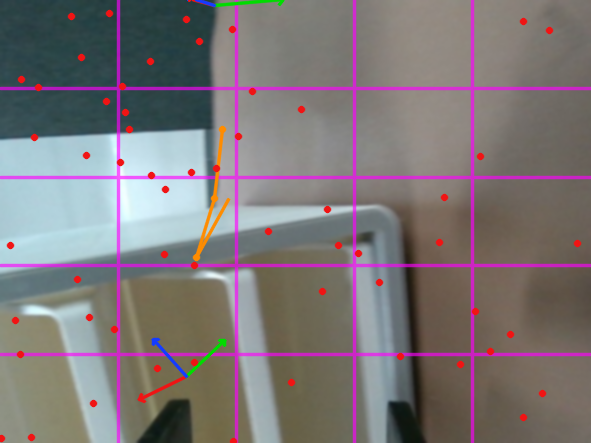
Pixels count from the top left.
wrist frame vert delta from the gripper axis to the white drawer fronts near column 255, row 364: 13 millimetres up.
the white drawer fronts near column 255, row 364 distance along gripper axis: 44 millimetres.
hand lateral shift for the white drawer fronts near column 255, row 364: 17 millimetres left.
